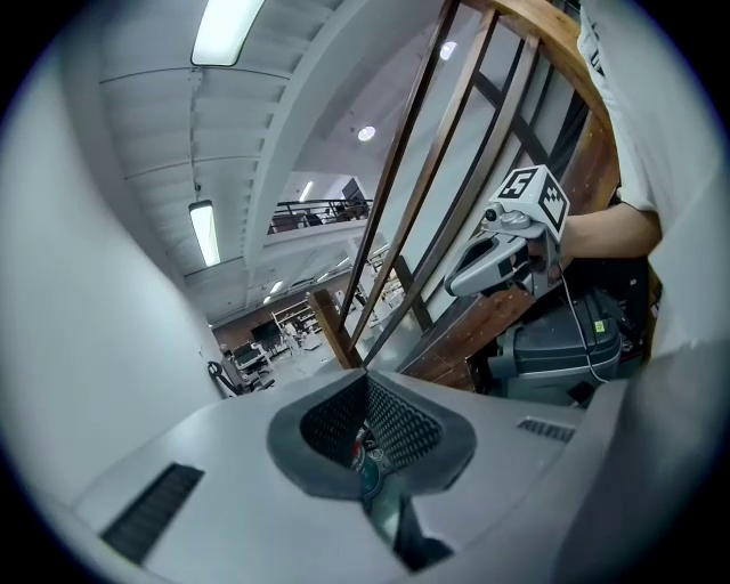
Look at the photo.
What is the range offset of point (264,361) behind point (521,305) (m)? 4.82
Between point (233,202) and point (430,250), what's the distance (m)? 2.44
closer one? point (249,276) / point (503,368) point (503,368)
